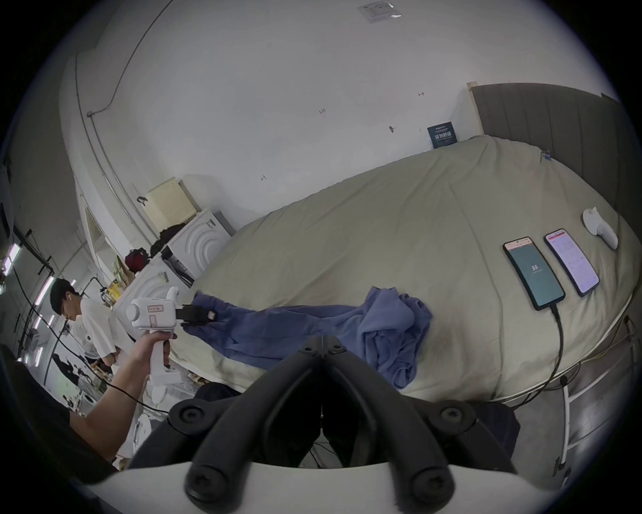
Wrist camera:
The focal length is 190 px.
Query: What depth would a depth sensor at the camera report for point (x=325, y=157), in cm? Number only.
Result: 116.1
Query: Estimate the camera's range to point (x=322, y=187). Answer in cm. Number only.
Result: 131.3
Query: Where along the depth axis is point (x=216, y=114), counting from the camera, in cm? Number only.
Result: 104.1
Query: distance from camera to point (x=256, y=231), in cm? Number only.
Result: 121.6
Query: Camera-wise, point (x=468, y=243) or point (x=229, y=148), which is closer?
Result: point (x=468, y=243)
Query: what is distance between point (x=238, y=125) and point (x=322, y=187)
Answer in cm. Number only.
Result: 79.7
Query: Would you say point (x=238, y=125) sits under 50 centimeters away from the camera? Write 1 for yes and 0 for no.
Result: 0
Query: Distance of point (x=256, y=231) relative to point (x=325, y=157), in cm? Number only.
Result: 67.6
